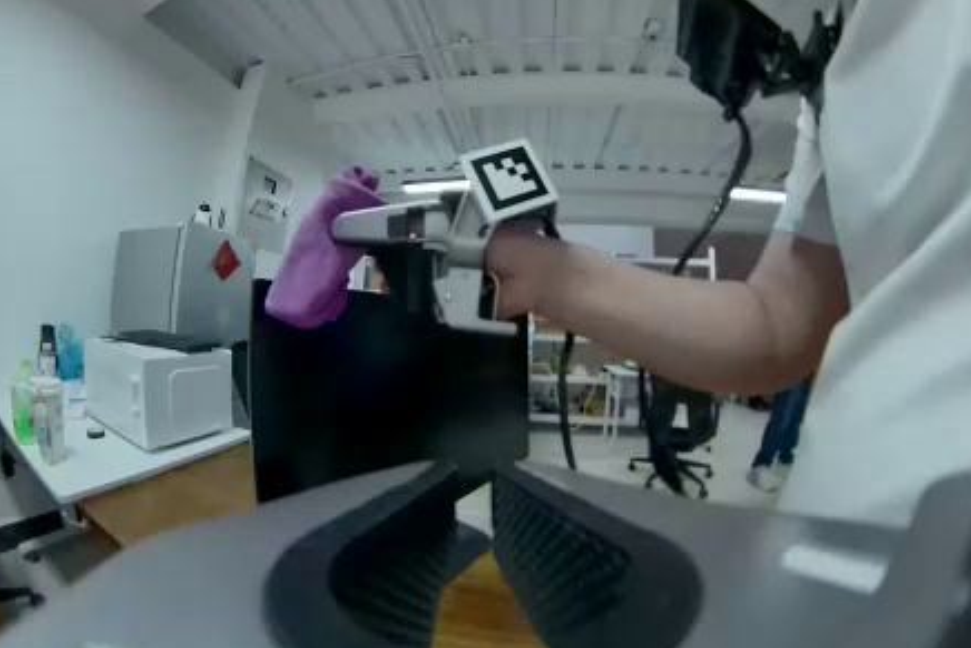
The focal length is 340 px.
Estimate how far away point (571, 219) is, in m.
3.48
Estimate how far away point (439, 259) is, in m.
0.27
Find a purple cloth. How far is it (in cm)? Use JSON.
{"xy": [306, 297], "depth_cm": 25.2}
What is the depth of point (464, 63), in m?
1.90
